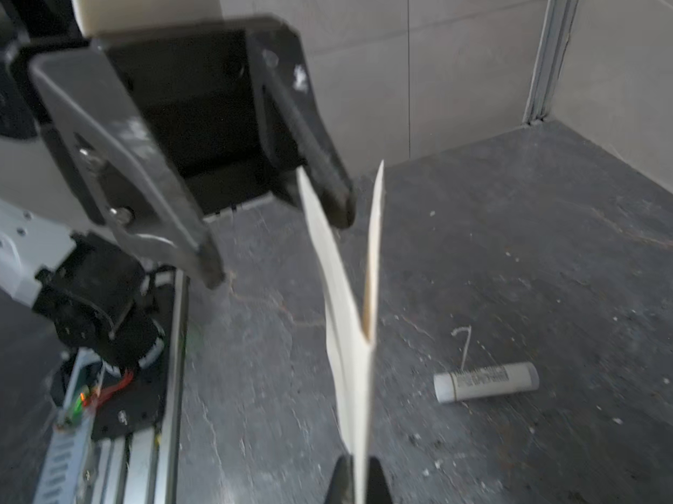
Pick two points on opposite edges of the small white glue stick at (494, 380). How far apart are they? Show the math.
Physical size ≈ 10.0 cm
Opposite edges: (435, 389), (538, 375)
Size in the image = √((538 - 435)² + (389 - 375)²) = 104 px
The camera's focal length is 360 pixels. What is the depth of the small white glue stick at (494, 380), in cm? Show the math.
Depth = focal length · physical size / size in the image = 360 · 10.0 / 104 = 34.6 cm
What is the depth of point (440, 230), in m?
0.531
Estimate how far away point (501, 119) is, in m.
0.767
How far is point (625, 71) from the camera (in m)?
0.575
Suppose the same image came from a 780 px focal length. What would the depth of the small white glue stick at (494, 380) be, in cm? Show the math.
Depth = focal length · physical size / size in the image = 780 · 10.0 / 104 = 75.0 cm
